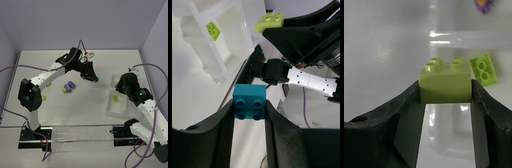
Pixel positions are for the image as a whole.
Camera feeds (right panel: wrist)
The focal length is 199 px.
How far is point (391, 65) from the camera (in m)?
0.35
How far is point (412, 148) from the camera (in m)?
0.10
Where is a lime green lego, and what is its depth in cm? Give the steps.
Location: (444, 80)
Edge pixels: (418, 81), (470, 80)
Size in the image = sqrt((470 - 418)^2 + (81 - 80)^2) = 52 px
True size ≈ 3.4 cm
Depth = focal length * true size / size in the image = 199 * 3.4 / 52 = 13.0 cm
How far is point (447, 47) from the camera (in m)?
0.24
